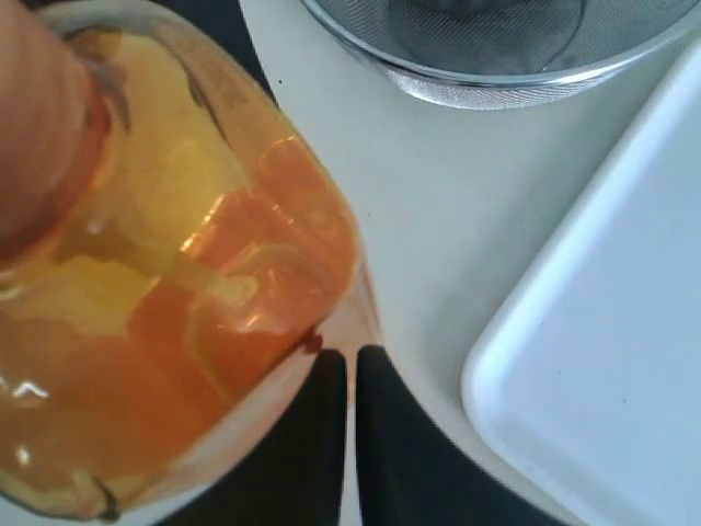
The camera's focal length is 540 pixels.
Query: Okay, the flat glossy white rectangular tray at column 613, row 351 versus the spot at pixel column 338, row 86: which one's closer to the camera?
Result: the flat glossy white rectangular tray at column 613, row 351
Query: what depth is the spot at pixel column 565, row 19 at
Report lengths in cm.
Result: 30.4cm
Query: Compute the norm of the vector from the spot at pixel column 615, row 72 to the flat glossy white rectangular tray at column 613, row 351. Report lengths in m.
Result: 0.121m
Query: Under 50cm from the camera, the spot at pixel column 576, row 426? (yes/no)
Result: yes
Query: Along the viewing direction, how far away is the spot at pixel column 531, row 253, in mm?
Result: 265mm
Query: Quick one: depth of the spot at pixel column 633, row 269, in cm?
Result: 25.6cm
